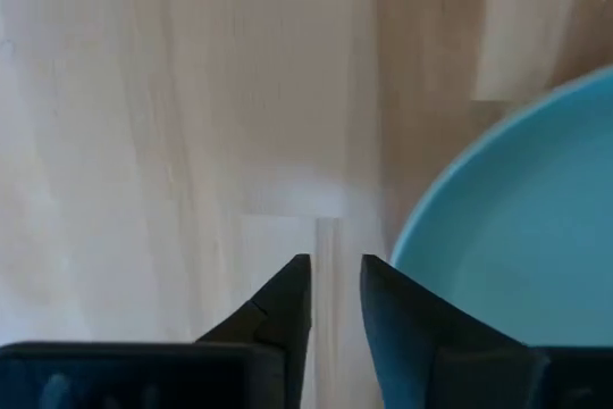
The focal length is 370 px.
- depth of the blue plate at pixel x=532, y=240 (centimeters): 14.3
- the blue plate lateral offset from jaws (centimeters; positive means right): +7.8
